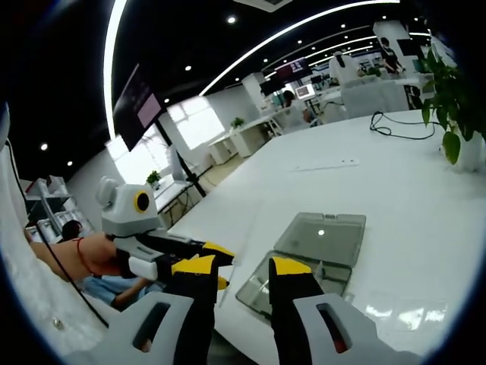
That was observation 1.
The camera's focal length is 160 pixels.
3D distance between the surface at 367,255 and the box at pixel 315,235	11.5 cm
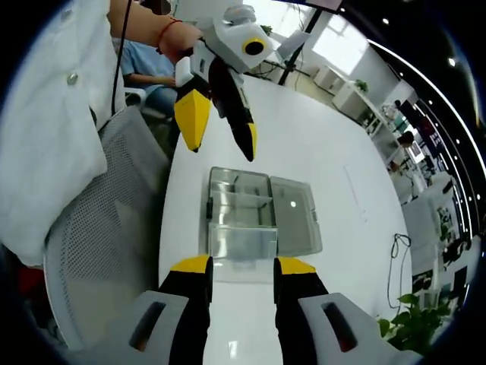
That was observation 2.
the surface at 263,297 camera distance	24.0 cm
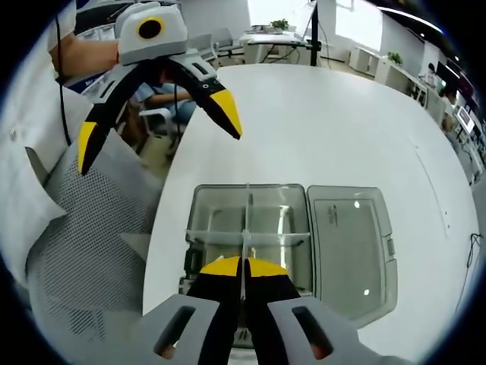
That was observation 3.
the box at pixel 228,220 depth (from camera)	19.2 cm
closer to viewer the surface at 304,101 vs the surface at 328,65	The surface at 304,101
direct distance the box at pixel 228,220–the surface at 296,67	63.5 cm
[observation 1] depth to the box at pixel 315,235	28.3 cm
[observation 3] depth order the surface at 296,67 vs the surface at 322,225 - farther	The surface at 296,67
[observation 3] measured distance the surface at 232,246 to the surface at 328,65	430.1 cm
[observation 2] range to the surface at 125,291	14.0 cm
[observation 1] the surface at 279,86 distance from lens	308.1 cm
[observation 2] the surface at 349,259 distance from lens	33.3 cm
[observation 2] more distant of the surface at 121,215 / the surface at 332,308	The surface at 121,215
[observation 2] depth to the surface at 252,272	25.9 cm
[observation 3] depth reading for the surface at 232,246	17.4 cm
